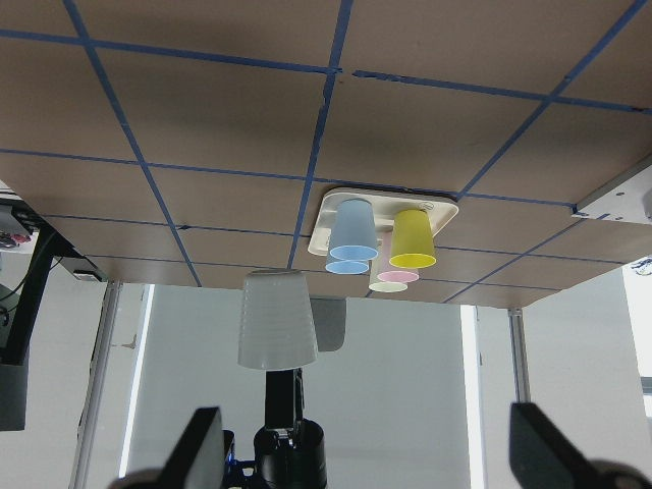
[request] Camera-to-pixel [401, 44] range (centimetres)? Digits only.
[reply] 43.8
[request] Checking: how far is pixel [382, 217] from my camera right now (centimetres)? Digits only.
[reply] 81.1
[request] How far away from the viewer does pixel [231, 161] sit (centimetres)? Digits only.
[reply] 65.1
